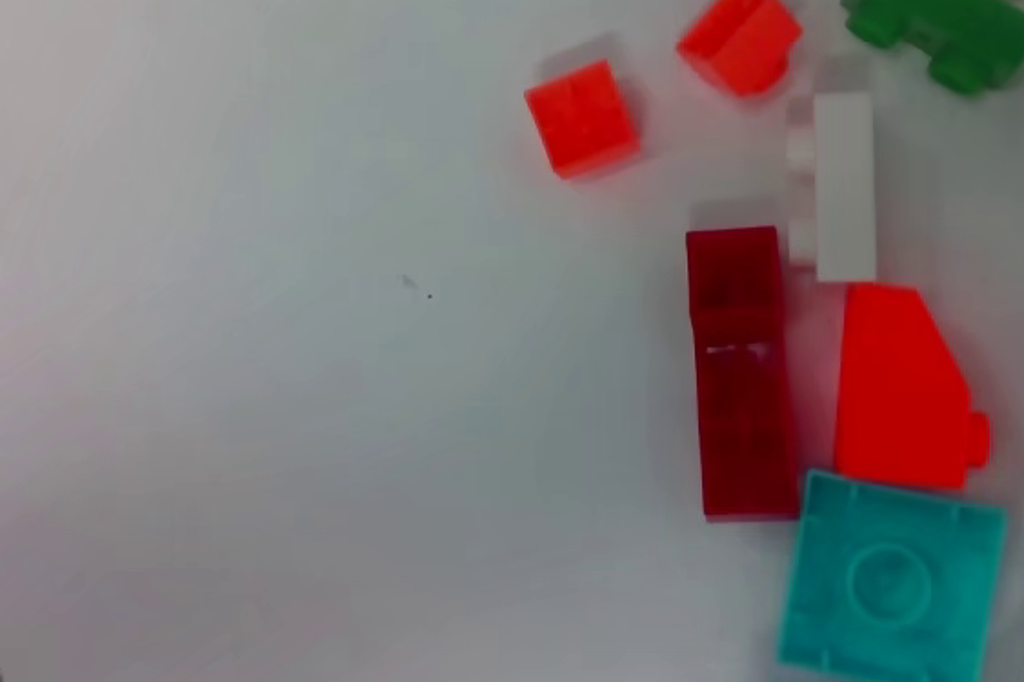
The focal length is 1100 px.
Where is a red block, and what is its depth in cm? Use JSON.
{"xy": [912, 431], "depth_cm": 17.8}
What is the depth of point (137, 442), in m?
0.205
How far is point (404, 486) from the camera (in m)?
0.198
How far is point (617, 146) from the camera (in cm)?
18.8
